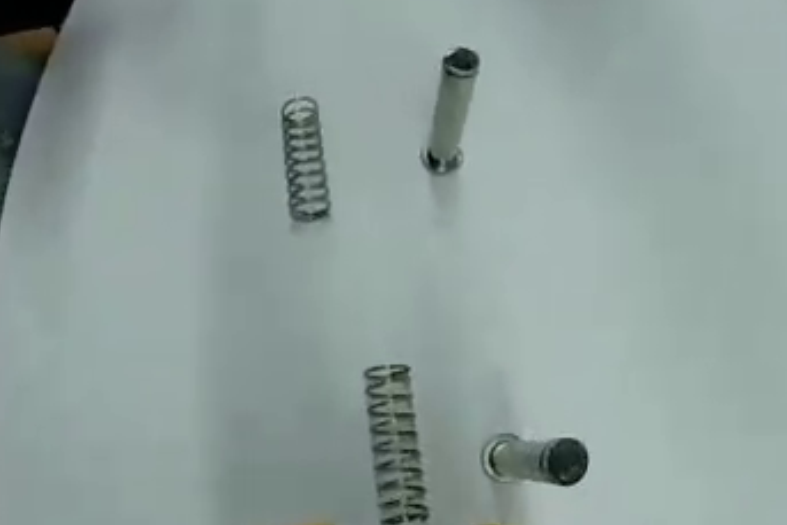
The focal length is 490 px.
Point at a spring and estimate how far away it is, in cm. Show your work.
Location: (388, 381)
Edges: (385, 364), (404, 521)
Span in the image = √((404 − 385)² + (521 − 364)²) = 158 px
Actual span ≈ 5.3 cm
Depth = focal length × actual span ÷ span in the image = 490 × 5.3 ÷ 158 = 16.4 cm
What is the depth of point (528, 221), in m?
0.18
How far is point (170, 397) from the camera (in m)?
0.16
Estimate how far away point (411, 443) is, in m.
0.16
